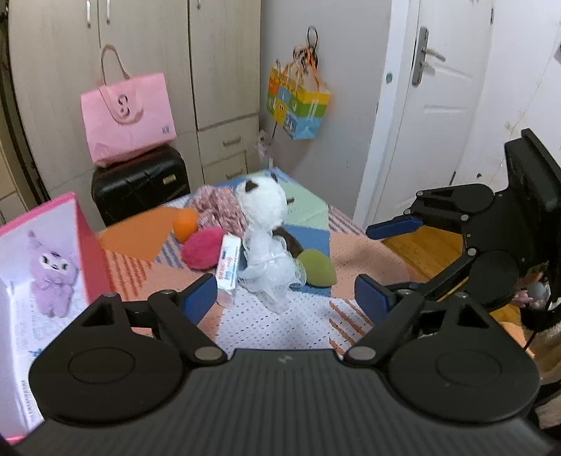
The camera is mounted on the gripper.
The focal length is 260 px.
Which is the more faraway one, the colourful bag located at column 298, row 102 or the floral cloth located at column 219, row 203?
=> The colourful bag
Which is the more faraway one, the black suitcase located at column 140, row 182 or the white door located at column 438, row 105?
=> The white door
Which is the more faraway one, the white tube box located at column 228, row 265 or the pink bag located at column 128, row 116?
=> The pink bag
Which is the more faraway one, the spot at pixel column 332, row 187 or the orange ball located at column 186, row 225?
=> The spot at pixel column 332, row 187
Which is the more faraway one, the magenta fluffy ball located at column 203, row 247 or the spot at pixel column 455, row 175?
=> The spot at pixel column 455, row 175
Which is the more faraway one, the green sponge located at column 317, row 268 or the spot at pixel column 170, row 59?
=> The spot at pixel column 170, row 59
